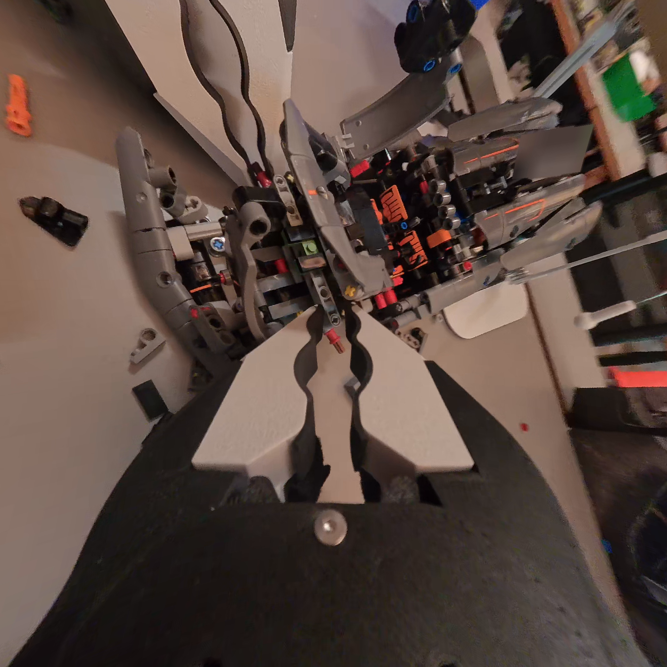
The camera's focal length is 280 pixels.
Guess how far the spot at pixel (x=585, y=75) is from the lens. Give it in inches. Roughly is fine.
44
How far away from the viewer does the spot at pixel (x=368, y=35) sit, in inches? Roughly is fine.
11
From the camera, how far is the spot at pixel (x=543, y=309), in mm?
373
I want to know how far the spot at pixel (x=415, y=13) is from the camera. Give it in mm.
108
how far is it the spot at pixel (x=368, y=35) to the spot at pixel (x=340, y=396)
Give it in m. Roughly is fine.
0.34
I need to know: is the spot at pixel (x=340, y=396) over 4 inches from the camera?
yes
